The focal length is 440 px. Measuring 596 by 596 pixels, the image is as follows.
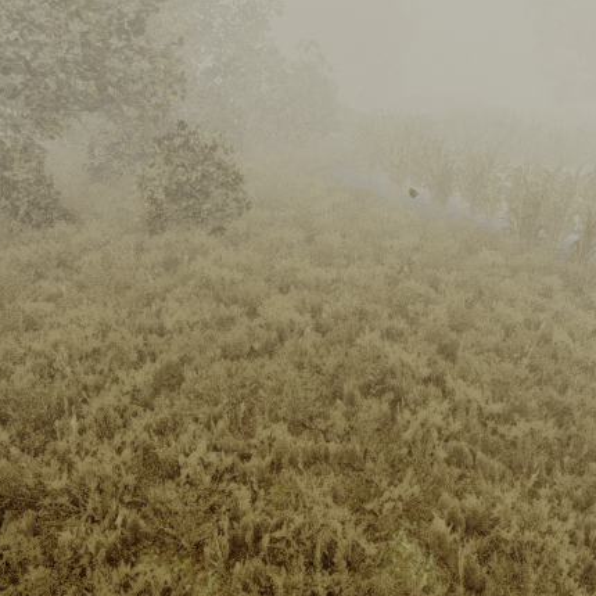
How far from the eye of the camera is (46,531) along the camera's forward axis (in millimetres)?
4237

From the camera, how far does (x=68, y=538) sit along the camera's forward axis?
3.97 metres

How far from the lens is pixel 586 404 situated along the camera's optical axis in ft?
15.5

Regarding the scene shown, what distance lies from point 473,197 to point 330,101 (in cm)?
1364

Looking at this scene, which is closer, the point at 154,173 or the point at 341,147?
the point at 154,173

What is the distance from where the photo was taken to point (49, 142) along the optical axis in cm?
1879

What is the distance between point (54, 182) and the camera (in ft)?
43.9

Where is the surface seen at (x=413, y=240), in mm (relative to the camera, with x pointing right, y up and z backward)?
(2420, 1209, -8902)

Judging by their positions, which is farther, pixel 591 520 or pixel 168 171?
pixel 168 171

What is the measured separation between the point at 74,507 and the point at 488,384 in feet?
14.1

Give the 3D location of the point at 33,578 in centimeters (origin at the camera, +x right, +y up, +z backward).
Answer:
(-173, -185, -339)

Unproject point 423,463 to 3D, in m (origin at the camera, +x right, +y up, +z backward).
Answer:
(1.21, -1.56, -4.24)

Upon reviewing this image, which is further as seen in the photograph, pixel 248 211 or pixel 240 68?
pixel 240 68

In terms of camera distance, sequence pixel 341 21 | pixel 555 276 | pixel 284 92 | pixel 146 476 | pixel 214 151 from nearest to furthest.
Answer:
pixel 146 476
pixel 555 276
pixel 214 151
pixel 284 92
pixel 341 21

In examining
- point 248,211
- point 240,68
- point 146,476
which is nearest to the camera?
point 146,476

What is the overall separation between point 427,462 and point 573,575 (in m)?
1.46

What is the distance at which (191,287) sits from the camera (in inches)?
304

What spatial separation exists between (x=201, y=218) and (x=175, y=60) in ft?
11.3

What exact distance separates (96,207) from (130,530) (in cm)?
902

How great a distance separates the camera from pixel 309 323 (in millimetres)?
6193

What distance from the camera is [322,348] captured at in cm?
580

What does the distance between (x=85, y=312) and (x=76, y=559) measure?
3482 millimetres
